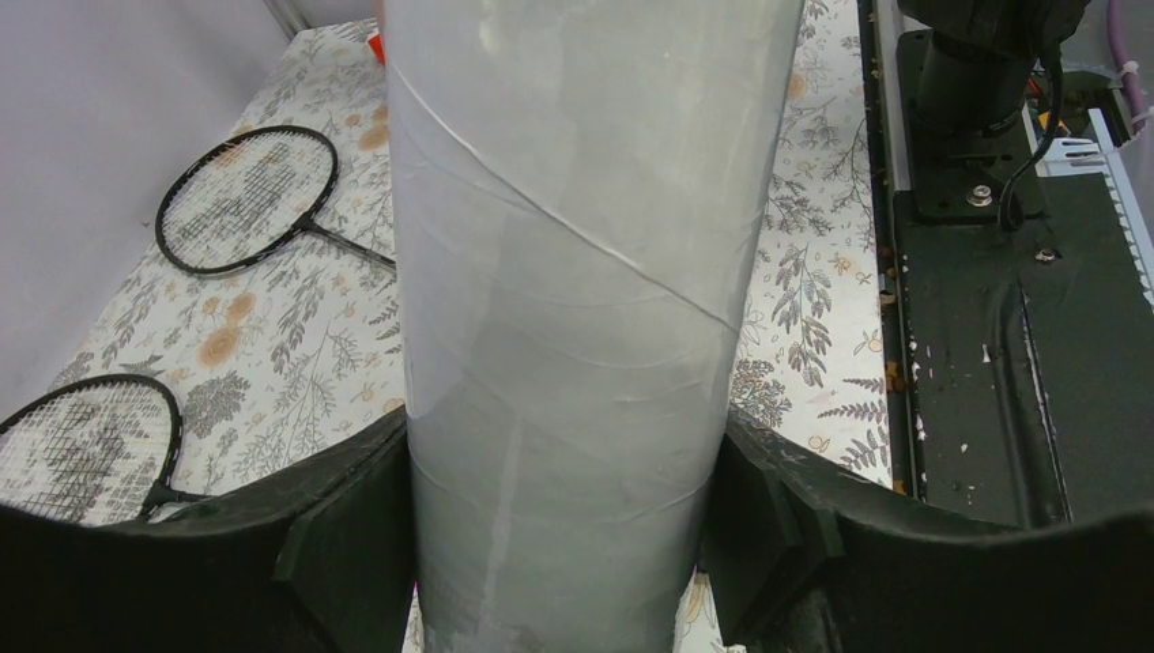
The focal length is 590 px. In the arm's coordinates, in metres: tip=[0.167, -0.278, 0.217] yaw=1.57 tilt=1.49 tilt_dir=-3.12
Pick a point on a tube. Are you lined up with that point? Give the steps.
Tube: at (587, 109)
Where the gripper would land, going straight down: (571, 406)
Error right in the image ≈ 0.028 m
Error up in the image ≈ -0.009 m, after correcting for the viewing angle (in raw pixels, the point is above the landing spot)
Image right, in the arm's axes = (cos(yaw), sin(yaw)) = (cos(1.57), sin(1.57)) = (0.001, 1.000)
Image up, in the arm's axes = (-sin(yaw), cos(yaw)) = (-1.000, 0.001)
Move = error right · image right + error up · image up = 0.028 · (0.001, 1.000) + (-0.009) · (-1.000, 0.001) = (0.009, 0.028) m
New position = tip + move = (0.167, -0.278) + (0.009, 0.028) = (0.176, -0.250) m
Distance to move = √(0.009² + 0.028²) = 0.029 m
Lined up (within 0.02 m)? 0.029 ≥ 0.02, so no
